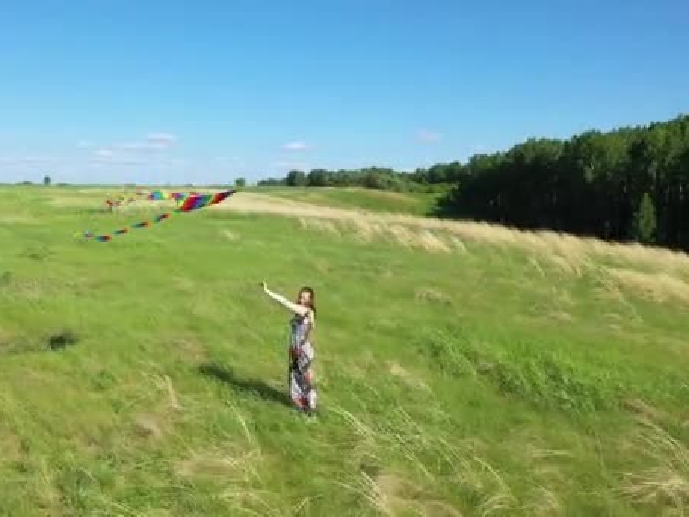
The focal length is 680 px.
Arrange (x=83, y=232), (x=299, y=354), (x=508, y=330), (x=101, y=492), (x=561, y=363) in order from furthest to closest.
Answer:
1. (x=83, y=232)
2. (x=508, y=330)
3. (x=561, y=363)
4. (x=299, y=354)
5. (x=101, y=492)

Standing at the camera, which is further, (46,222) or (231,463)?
(46,222)

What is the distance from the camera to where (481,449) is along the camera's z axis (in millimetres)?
8534

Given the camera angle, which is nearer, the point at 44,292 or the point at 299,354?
the point at 299,354

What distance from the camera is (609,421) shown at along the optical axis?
9.79m

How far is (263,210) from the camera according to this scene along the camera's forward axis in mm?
46444

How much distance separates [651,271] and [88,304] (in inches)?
755

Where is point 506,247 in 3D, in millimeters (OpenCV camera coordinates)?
(6643, -463, 28402)

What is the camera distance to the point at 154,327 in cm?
1328

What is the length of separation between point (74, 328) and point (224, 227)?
2190cm

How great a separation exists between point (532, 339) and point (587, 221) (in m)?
71.0

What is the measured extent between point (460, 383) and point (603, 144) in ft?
248

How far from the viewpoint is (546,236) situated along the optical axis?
104 feet

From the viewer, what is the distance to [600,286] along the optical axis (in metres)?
20.5

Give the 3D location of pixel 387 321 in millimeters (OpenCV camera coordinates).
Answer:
(918, 1350, 14742)

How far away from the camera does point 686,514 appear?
7256mm

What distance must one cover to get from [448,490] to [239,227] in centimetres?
2867

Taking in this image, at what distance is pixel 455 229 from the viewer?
35.1m

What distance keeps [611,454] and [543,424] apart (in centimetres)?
110

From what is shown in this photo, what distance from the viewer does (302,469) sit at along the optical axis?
775 centimetres

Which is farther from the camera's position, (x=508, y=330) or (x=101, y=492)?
(x=508, y=330)

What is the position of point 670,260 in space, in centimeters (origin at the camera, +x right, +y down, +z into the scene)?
(1254, 9, 2709)

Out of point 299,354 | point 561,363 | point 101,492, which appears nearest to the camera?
point 101,492
